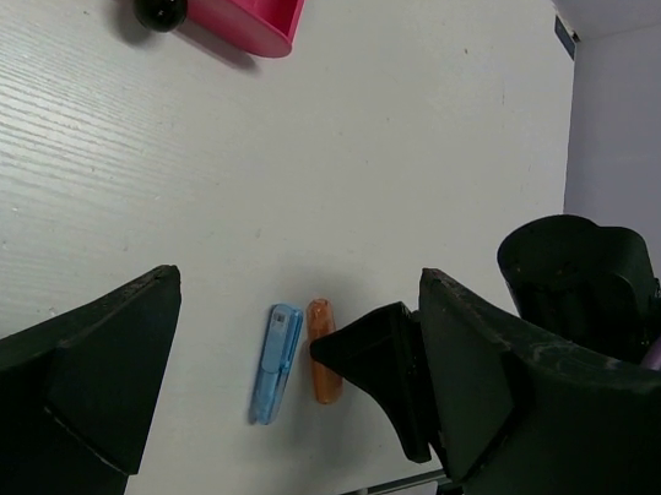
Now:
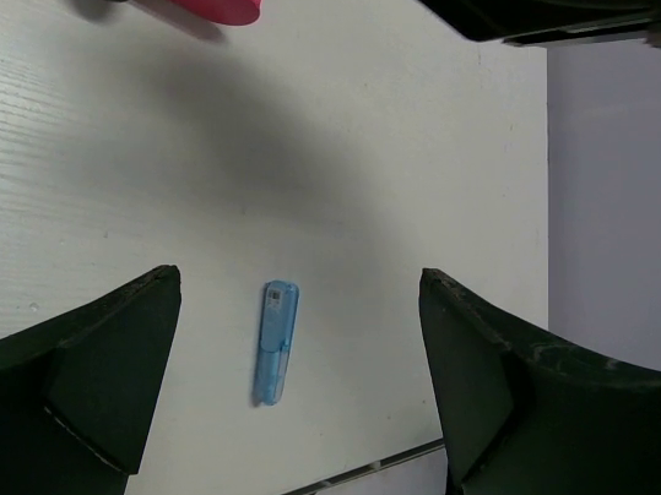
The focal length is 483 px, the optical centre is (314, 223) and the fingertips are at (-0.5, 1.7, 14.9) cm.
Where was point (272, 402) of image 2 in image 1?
[267, 422]
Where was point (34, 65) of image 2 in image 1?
[78, 86]
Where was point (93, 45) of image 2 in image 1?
[135, 70]
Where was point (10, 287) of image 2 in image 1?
[33, 291]
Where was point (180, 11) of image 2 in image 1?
[218, 41]
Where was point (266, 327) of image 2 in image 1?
[268, 348]
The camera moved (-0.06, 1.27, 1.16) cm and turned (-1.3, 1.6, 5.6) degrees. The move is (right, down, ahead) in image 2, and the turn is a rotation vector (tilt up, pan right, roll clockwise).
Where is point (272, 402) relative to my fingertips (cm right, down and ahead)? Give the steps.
In image 1: (267, 422)
Lens distortion: small
With the camera's turn undone = (267, 422) rotated by (1.3, -1.6, -5.6) degrees = (273, 414)
Parallax in y = 414 − 402 = 12 px
Pixels from centre = 414 − 223 = 191 px
Depth = (focal length × move down − pixels from centre × move ahead) ÷ parallax = (483 × 1.27 − 191 × 1.16) ÷ 12 = (613.41 − 221.56) ÷ 12 = 391.85 ÷ 12 = 32.7 cm
Right of the camera = (x − centre x) × depth ÷ focal length = (272 − 314) × 32.7 ÷ 483 = -2.8 cm
Down from the camera = (y − centre y) × depth ÷ focal length = (402 − 223) × 32.7 ÷ 483 = 12.1 cm
From the fingertips = (right, down, depth) − fingertips = (-2.8, 12.1, 32.7) − (-0.5, 1.7, 14.9) = (-2.3, 10.4, 17.8) cm
Between the fingers? no
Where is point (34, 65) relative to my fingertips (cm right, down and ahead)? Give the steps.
In image 1: (78, 86)
Lens distortion: small
With the camera's turn undone = (78, 86) rotated by (1.3, -1.6, -5.6) degrees = (46, 97)
Parallax in y = 97 − 65 = 32 px
Pixels from centre = 97 − 223 = -126 px
Depth = (focal length × move down − pixels from centre × move ahead) ÷ parallax = (483 × 1.27 − (-126) × 1.16) ÷ 32 = (613.41 − (-146.16)) ÷ 32 = 759.57 ÷ 32 = 23.7 cm
Right of the camera ≈ -13.9 cm
Down from the camera ≈ -7.9 cm
From the fingertips = (right, down, depth) − fingertips = (-13.9, -7.9, 23.7) − (-0.5, 1.7, 14.9) = (-13.4, -9.6, 8.8) cm
Between the fingers? no
